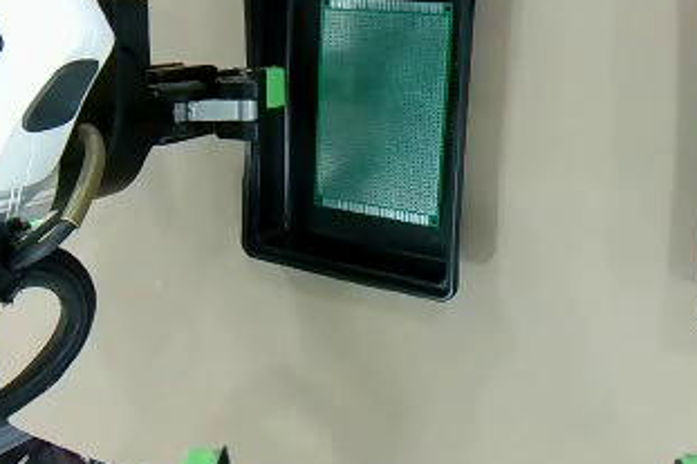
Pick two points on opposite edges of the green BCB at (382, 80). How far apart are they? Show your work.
True size: about 12.1 cm
Opposite edges: (374, 217), (388, 0)
Size in pixels = sqrt((388 - 374)^2 + (217 - 0)^2) = 217 px
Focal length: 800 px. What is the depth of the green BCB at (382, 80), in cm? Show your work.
Distance from the camera = focal length * true size / size in pixels = 800 * 12.1 / 217 = 44.6 cm
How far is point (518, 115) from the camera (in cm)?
40.1
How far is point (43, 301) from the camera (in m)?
0.604
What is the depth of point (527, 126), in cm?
40.1
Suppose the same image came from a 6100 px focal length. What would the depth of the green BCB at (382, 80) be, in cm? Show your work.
Distance from the camera = focal length * true size / size in pixels = 6100 * 12.1 / 217 = 340.1 cm
